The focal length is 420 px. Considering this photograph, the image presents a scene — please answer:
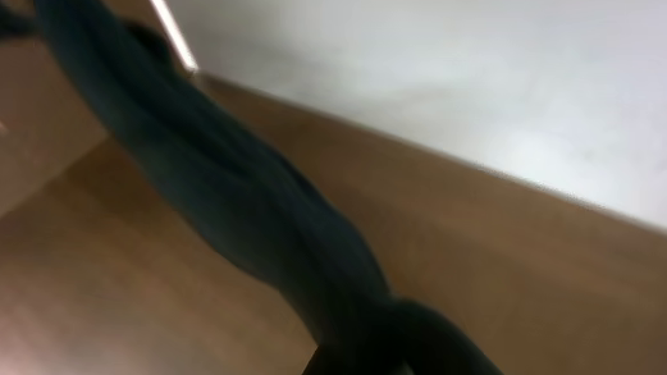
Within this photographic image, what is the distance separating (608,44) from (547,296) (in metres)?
0.333

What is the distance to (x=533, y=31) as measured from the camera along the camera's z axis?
1.664 feet

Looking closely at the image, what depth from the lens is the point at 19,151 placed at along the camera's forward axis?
89.6cm

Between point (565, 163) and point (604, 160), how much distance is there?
0.056 meters

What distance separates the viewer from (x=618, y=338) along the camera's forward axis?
19.80 inches

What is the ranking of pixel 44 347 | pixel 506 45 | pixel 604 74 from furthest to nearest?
pixel 44 347 → pixel 506 45 → pixel 604 74

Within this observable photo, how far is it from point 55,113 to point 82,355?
0.543 meters

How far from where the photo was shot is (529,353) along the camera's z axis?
515 millimetres

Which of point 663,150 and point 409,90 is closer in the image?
point 663,150

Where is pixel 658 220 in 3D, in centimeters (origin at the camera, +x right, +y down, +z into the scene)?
(47.7, 4.9, 57.6)

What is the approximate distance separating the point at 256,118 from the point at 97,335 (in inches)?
20.71

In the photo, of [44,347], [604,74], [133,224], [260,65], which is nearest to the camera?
[604,74]

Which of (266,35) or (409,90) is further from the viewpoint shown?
(266,35)

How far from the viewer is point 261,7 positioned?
0.806 metres

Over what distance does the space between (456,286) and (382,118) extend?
1.196 ft

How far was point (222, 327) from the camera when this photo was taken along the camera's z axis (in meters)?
0.630

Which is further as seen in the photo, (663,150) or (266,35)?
(266,35)

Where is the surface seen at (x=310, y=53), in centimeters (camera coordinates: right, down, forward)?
(-4.3, -25.9, 81.0)

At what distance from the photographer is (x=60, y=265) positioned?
77.6 centimetres

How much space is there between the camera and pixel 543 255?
598mm

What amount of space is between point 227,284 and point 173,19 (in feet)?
2.334

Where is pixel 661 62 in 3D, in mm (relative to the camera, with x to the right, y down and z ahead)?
(364, -139, 438)

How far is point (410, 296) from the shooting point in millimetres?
600
